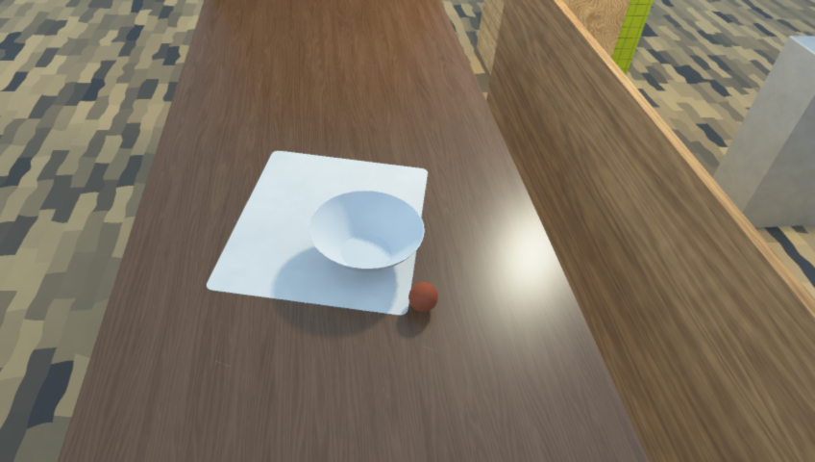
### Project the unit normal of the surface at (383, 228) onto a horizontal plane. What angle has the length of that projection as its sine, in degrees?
About 44°.

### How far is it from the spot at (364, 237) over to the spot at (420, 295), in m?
About 0.158 meters.

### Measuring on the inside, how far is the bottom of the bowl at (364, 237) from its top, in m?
About 0.051 meters.

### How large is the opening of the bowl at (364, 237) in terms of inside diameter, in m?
About 0.160 meters.

